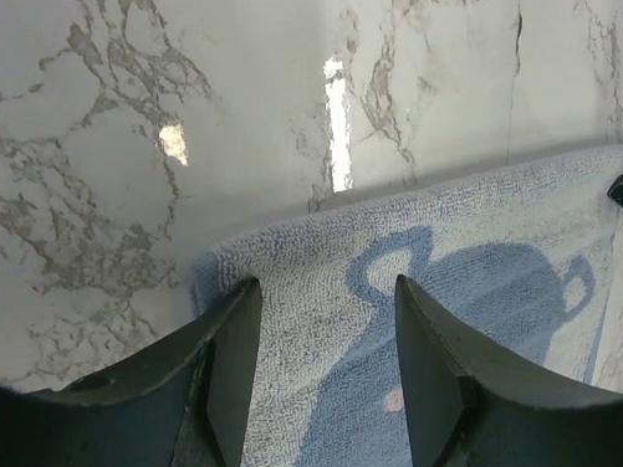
### Give me the direct distance from the spot at pixel (x=447, y=194) to the spot at pixel (x=134, y=277). Give it in inches.
4.5 in

### distance camera the spot at pixel (x=296, y=373)
Give it in inches.
6.8 in

### What distance separates the spot at pixel (x=608, y=162) from the camera, in inches?
9.7 in

### What is the true 3D distance from the spot at pixel (x=260, y=76) to the spot at pixel (x=480, y=384), in inches?
4.0 in

